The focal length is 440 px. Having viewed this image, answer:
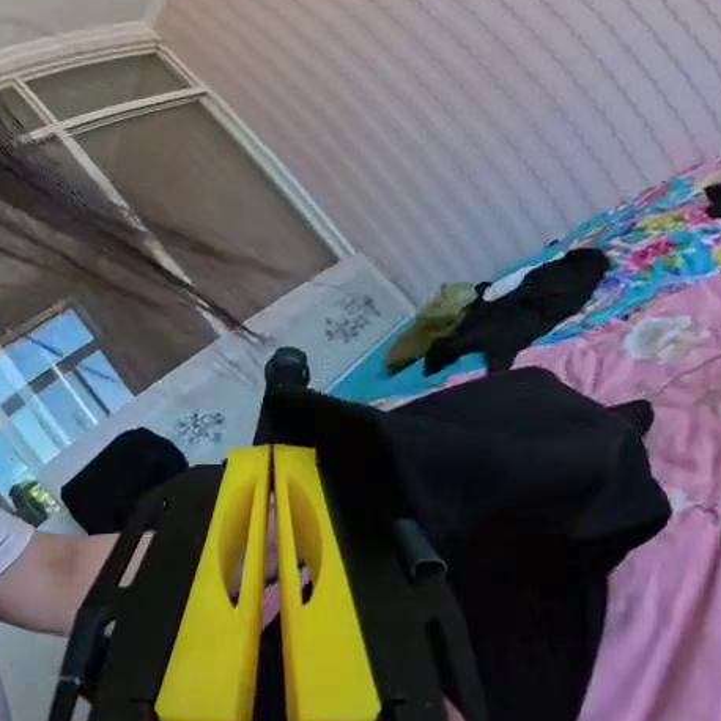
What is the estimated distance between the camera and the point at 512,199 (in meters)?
2.054

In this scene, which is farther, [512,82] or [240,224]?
[240,224]

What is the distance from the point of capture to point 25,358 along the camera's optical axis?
5.029 ft

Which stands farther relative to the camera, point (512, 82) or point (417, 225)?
point (417, 225)

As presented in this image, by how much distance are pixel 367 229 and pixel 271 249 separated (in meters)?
0.571

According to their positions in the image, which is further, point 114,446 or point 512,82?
point 512,82

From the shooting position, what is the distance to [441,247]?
240.8cm

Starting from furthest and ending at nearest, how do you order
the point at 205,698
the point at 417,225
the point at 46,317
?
the point at 417,225 > the point at 46,317 > the point at 205,698

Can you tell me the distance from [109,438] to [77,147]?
5.316 feet

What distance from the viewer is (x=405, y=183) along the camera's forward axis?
2.322 metres

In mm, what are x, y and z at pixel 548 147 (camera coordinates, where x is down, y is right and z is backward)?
(-960, 858, -1833)

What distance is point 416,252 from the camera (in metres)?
2.502

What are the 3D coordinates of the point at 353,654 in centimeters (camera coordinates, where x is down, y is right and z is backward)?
(4.6, 0.1, -6.0)

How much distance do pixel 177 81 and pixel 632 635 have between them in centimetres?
340.1

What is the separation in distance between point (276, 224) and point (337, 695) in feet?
8.879

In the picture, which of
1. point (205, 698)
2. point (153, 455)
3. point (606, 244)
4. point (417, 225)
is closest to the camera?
point (205, 698)

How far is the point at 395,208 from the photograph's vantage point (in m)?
2.435

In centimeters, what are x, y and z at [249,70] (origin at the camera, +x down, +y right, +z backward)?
(-179.0, -57.5, -237.6)

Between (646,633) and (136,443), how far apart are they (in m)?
1.127

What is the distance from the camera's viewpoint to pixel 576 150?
1.768 metres

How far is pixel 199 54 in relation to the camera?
2.466 m

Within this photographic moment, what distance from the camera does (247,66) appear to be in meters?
2.369

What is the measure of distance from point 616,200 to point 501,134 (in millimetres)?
578
